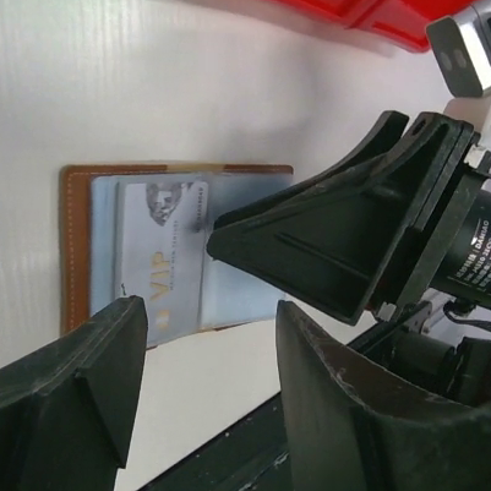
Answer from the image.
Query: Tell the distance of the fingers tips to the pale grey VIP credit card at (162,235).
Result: Roughly 105 millimetres.
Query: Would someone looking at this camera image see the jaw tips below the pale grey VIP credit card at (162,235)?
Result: Yes.
